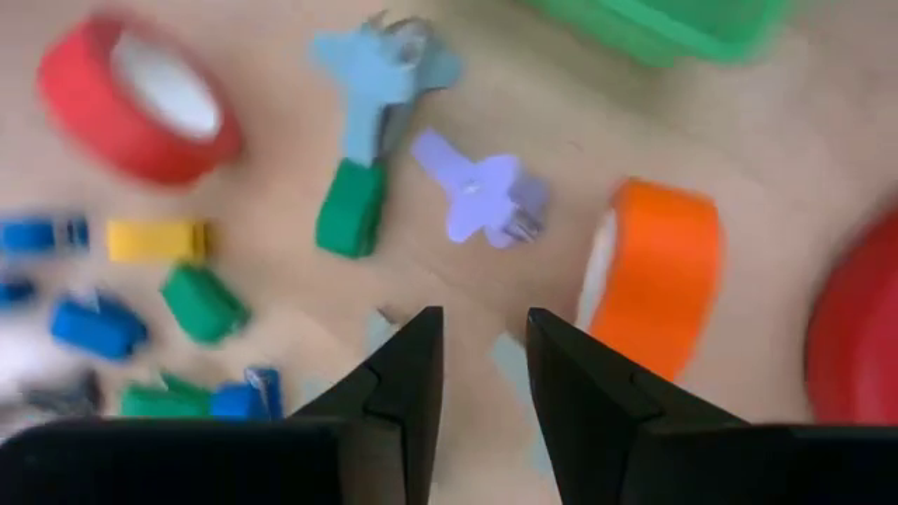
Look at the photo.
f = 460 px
An instruction says 'move ___ from the pale blue stapler remover seen at (379, 70) to reach the red tape roll seen at (133, 97)' in the camera's view. Which word would make it wrong, right or left? Answer in JSON. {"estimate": "right"}
If this photo were mirrored left to right, would the orange tape roll seen at (653, 274) end up on the left half? Answer in JSON. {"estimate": "yes"}
If someone looked at this image through the back of the sheet, on which side of the pale blue stapler remover seen at (379, 70) would they see the red tape roll seen at (133, 97), left or right? Answer in JSON. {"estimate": "right"}
Which side edge, left or right, would the orange tape roll seen at (653, 274) leave the frame through if it took the longest horizontal path out? Answer in JSON. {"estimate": "left"}
